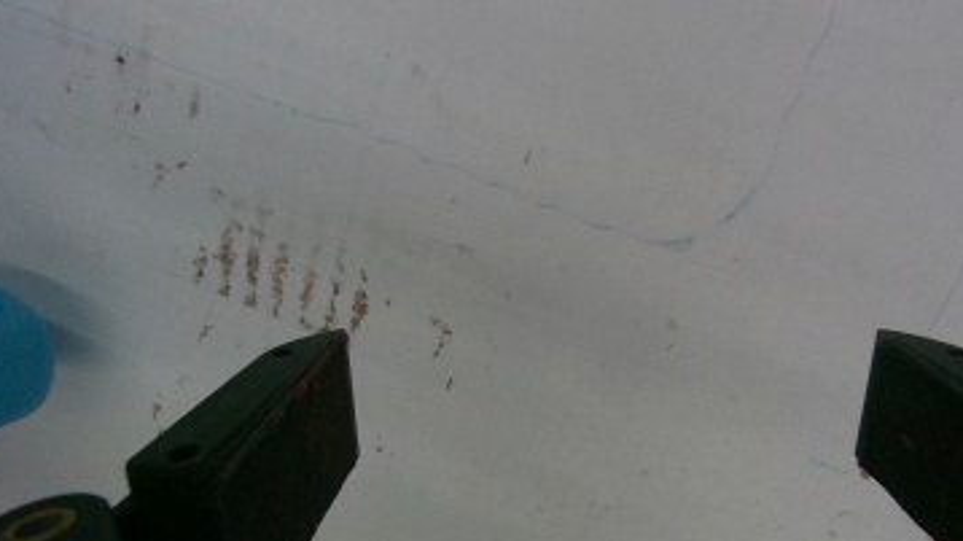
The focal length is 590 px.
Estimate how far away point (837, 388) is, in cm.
20.0
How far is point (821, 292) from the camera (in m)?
0.194
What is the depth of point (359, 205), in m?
0.209
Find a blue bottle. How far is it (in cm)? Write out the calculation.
Location: (17, 356)
Edge pixels: (17, 300), (17, 418)
Span in pixels = 418 - 300 = 118 px
Physical span ≈ 4.4 cm
Depth = focal length × physical span / span in pixels = 590 × 4.4 / 118 = 22.0 cm
